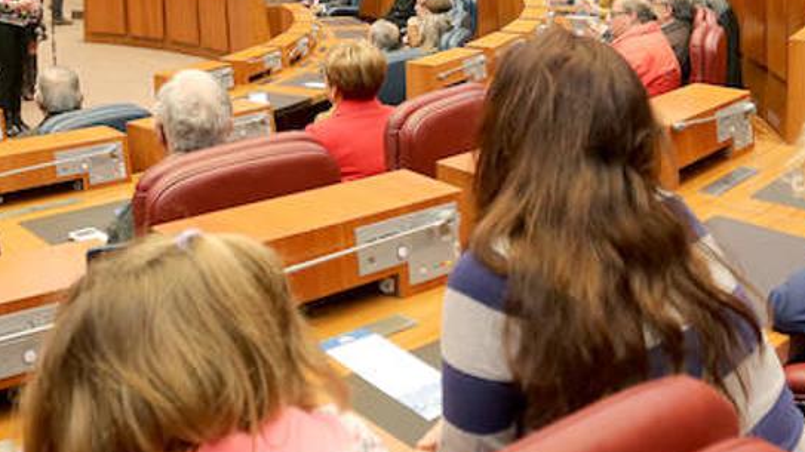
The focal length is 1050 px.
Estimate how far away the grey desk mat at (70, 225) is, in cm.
263.3
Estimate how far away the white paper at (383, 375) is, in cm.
173.6
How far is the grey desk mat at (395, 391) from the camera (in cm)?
159.0
